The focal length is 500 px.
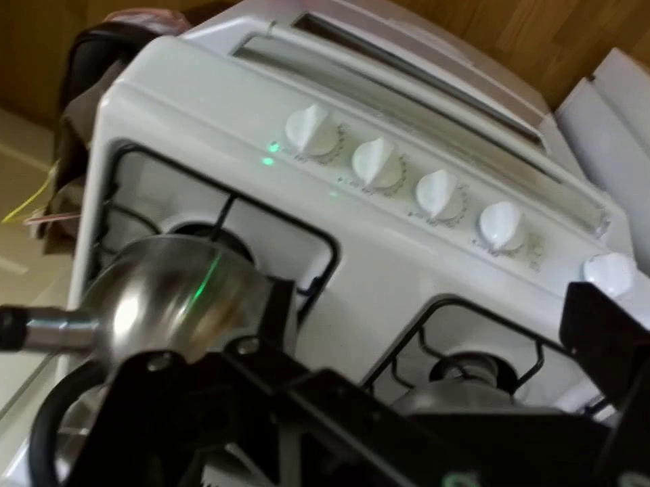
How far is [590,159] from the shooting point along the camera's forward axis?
1.020 meters

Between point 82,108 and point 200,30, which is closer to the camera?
point 200,30

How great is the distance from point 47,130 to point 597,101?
1.510m

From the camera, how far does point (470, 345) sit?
20.56 inches

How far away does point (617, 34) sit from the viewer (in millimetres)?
1194

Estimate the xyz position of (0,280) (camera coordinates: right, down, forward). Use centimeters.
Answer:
(-71.6, 8.2, 111.0)

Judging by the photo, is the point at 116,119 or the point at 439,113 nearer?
the point at 116,119

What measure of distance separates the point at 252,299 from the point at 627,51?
1.231 m

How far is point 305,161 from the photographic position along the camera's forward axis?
46.4 centimetres

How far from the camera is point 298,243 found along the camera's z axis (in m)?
0.486

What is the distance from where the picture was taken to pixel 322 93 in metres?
0.528

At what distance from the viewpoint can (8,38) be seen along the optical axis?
54.05 inches

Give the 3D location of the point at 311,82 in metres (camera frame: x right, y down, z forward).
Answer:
(-0.015, -0.175, 0.540)

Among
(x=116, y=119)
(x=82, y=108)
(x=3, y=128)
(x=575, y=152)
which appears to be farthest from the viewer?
(x=3, y=128)

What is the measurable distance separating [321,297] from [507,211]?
20.7cm

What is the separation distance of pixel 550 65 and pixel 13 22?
1415 millimetres

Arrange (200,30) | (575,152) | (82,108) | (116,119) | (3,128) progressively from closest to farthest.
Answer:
(116,119)
(200,30)
(82,108)
(575,152)
(3,128)

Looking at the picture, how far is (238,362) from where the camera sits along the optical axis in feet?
0.359

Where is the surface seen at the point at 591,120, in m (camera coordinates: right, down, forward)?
(0.599, -0.278, 1.107)

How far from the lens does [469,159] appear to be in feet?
1.905

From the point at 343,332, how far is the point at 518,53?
1.037m

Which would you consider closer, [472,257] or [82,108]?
[472,257]

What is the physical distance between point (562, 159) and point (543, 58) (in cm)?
56.3
